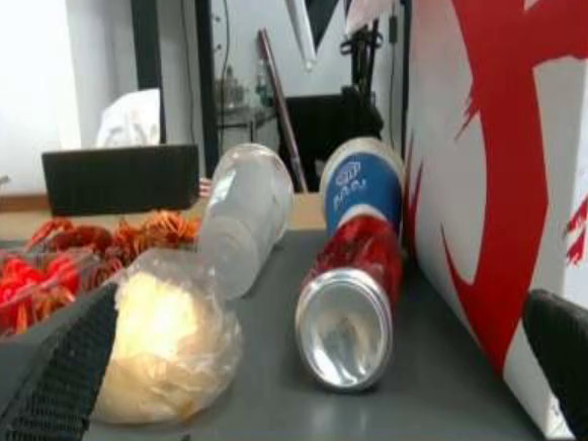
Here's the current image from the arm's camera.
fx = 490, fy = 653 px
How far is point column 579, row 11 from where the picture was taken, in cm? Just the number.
20.8
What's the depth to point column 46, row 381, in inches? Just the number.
3.2
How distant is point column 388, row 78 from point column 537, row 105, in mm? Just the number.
2438
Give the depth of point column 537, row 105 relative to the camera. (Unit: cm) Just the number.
23.4
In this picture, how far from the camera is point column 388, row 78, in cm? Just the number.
259.1
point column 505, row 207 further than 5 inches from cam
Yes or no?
yes
